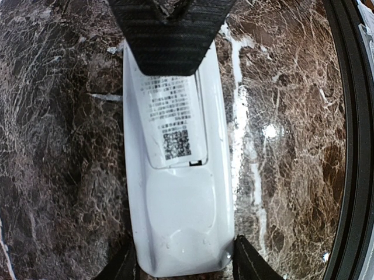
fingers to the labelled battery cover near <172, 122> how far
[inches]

Distance from the claw tips to the labelled battery cover near <172, 122> is estimated at 2.5 in.

